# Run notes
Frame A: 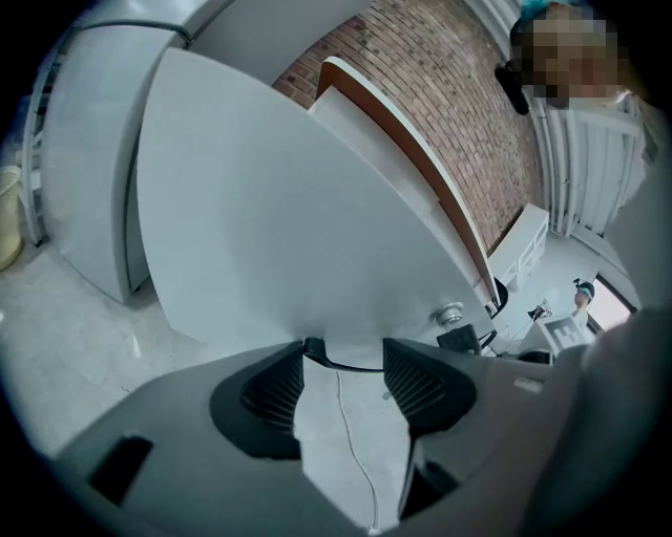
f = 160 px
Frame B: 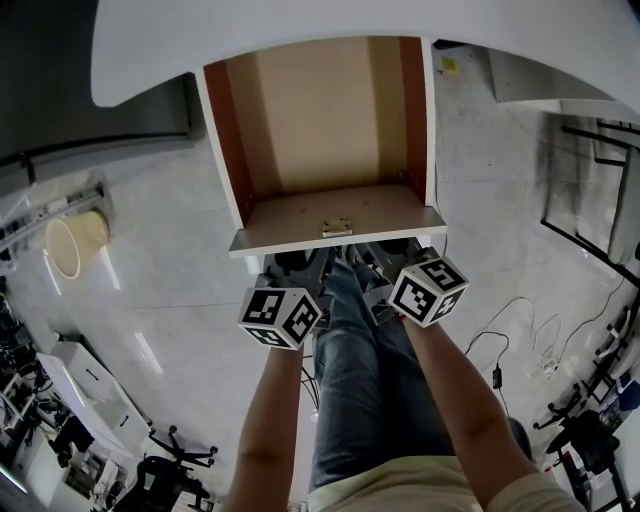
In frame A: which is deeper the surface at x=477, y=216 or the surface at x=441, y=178 I think the surface at x=477, y=216.
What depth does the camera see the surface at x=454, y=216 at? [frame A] Maybe 33.5 cm.
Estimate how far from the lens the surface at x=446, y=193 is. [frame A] Around 27.1 cm.
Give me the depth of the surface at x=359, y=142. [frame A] Roughly 23.1 cm from the viewpoint.
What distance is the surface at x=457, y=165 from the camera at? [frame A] 80.3 cm, roughly.
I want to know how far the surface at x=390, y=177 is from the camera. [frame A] About 27.5 cm from the camera.
